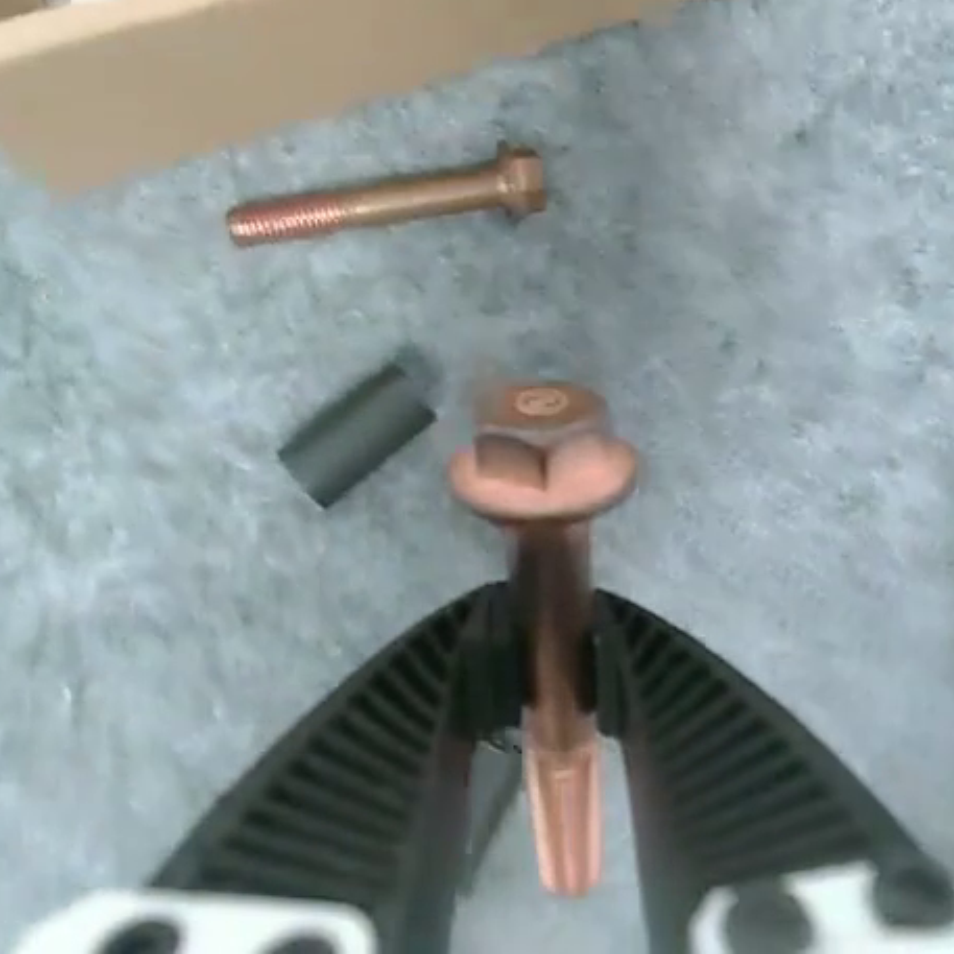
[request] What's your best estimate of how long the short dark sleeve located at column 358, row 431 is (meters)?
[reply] 0.035 meters
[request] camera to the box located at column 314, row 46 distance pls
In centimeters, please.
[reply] 19.0 centimeters
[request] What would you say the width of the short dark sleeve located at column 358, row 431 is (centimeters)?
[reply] 1.8 centimeters
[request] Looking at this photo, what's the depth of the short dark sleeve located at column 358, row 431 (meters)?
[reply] 0.215 meters
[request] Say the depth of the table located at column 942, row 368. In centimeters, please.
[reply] 26.8 centimeters
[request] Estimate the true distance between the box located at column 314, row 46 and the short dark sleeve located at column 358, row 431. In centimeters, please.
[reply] 8.0 centimeters
